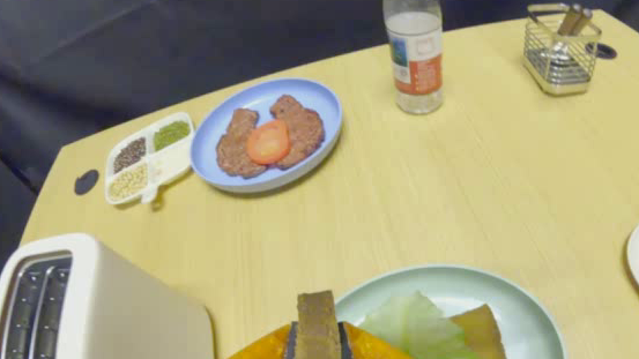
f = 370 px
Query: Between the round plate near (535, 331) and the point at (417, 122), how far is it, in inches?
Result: 12.3 inches
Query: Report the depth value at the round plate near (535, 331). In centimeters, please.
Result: 22.0 centimeters
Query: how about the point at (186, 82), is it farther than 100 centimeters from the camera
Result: no
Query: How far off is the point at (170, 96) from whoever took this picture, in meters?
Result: 0.721 meters
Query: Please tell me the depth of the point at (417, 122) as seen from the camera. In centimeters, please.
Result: 44.6 centimeters
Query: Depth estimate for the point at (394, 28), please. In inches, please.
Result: 14.2 inches
